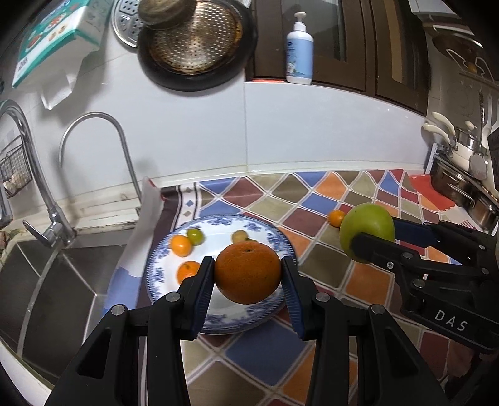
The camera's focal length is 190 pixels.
**Question:** Does reaching the small orange located at (181, 244) with the camera take a longer move than reaching the large orange located at (248, 267)?
**Answer:** yes

**Question:** If the large orange located at (248, 267) were picked up and set down right beside the small orange located at (181, 244), would it have moved mostly toward the camera or away from the camera?
**Answer:** away from the camera

